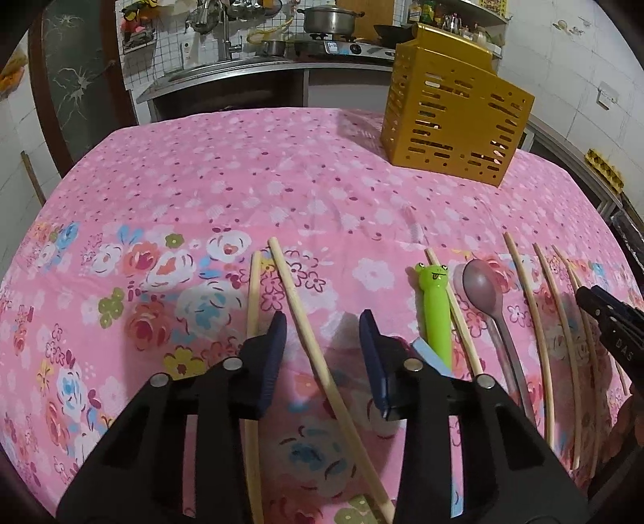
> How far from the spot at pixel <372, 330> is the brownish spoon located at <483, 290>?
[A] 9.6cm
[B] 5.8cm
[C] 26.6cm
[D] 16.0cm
[A]
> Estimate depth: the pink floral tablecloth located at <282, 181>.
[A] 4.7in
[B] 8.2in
[B]
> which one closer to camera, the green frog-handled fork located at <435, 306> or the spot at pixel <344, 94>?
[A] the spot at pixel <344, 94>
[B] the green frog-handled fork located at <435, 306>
[B]
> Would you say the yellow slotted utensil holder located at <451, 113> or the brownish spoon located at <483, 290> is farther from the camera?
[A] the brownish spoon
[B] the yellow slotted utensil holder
[B]
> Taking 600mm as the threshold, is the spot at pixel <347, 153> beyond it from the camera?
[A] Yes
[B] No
[B]
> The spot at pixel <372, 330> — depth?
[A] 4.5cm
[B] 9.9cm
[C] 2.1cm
[B]
